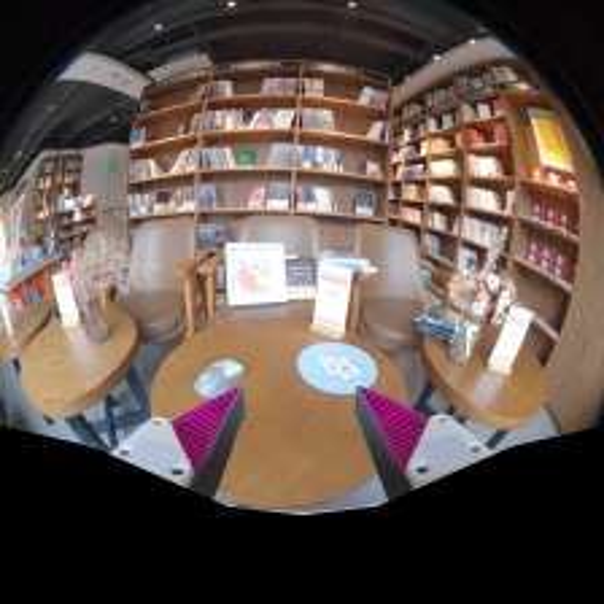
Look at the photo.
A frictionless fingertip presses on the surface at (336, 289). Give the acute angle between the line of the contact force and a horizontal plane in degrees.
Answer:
1
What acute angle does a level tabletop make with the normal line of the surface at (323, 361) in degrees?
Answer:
89
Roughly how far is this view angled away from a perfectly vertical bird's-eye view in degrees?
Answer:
66
